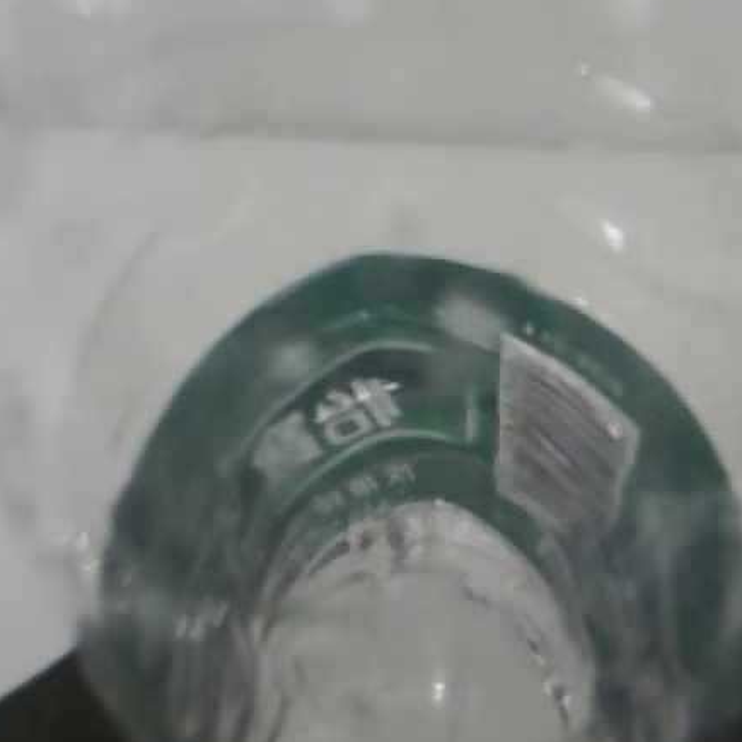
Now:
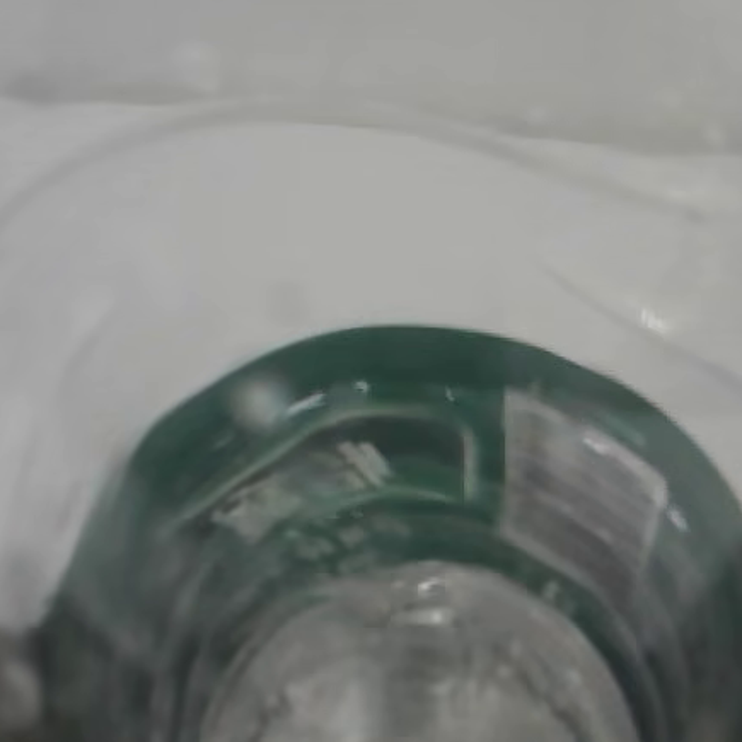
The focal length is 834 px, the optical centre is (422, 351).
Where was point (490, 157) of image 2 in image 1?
[475, 176]
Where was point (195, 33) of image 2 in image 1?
[221, 76]
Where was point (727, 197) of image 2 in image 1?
[666, 204]
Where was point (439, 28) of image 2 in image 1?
[426, 65]
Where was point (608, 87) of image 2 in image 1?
[570, 107]
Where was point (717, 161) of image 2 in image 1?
[661, 169]
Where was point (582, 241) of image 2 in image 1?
[549, 253]
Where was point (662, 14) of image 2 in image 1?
[611, 48]
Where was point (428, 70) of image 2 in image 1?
[420, 99]
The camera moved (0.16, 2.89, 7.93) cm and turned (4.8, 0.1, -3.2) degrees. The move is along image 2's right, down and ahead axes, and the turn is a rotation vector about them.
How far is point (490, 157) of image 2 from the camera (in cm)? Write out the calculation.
In image 1: (475, 176)
Lens distortion: small
Without the rotation = (475, 176) rotated by (-4.8, -0.1, 3.2) degrees = (480, 251)
Parallax in y = 251 - 157 = 94 px
Pixels from centre = 251 - 351 = -100 px
Depth = (focal length × move down - pixels from centre × move ahead) / parallax = (834 × 2.89 - (-100) × 7.93) / 94 = (2410.26 - (-793)) / 94 = 3203.26 / 94 = 34.1 cm
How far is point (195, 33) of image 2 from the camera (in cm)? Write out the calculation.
In image 1: (221, 76)
Lens distortion: small
Without the rotation = (221, 76) rotated by (-4.8, -0.1, 3.2) degrees = (238, 141)
Parallax in y = 141 - 33 = 108 px
Pixels from centre = 141 - 351 = -210 px
Depth = (focal length × move down - pixels from centre × move ahead) / parallax = (834 × 2.89 - (-210) × 7.93) / 108 = (2410.26 - (-1665.3)) / 108 = 4075.56 / 108 = 37.7 cm
